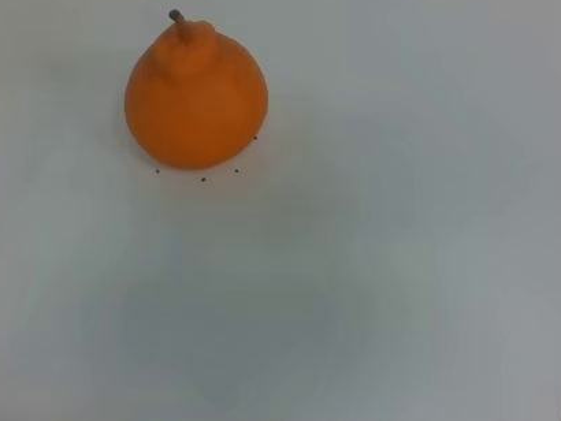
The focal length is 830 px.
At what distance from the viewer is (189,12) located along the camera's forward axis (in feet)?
1.949

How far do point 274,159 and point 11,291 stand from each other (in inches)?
6.76

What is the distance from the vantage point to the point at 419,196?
48.8 cm

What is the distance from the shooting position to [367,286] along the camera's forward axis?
445 mm

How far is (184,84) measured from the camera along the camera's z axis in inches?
17.80

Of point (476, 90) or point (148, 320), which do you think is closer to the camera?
point (148, 320)

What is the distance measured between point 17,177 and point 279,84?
0.178 m

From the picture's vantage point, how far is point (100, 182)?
488mm

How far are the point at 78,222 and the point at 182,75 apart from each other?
0.102 meters

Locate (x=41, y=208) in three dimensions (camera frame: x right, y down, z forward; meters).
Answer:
(-0.138, -0.001, 0.474)

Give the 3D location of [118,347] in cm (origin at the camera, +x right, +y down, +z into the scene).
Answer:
(-8.2, 7.0, 41.6)

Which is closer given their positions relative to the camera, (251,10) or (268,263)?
(268,263)

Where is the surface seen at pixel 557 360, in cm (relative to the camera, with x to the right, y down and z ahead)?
(13.6, 7.4, 42.1)

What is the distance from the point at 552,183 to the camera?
497mm

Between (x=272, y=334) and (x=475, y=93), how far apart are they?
0.734ft

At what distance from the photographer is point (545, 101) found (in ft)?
1.781

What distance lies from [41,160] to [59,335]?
0.126 metres

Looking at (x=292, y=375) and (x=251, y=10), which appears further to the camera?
(x=251, y=10)

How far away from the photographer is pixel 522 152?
1.682 ft

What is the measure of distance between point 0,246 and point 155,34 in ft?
0.655

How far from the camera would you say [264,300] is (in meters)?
0.438
